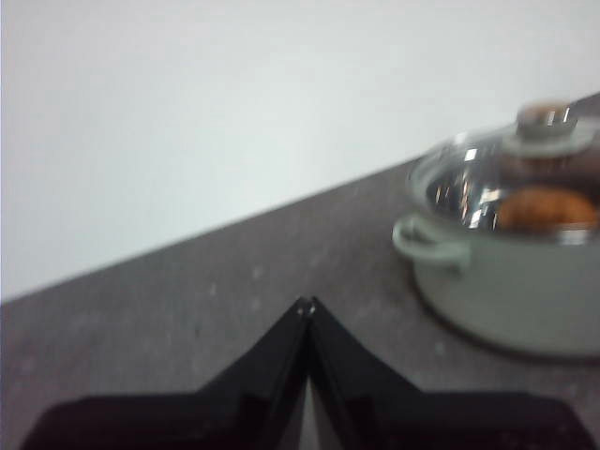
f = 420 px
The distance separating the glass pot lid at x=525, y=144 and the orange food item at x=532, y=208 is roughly 3.0 inches.
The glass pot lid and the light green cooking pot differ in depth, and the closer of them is the light green cooking pot.
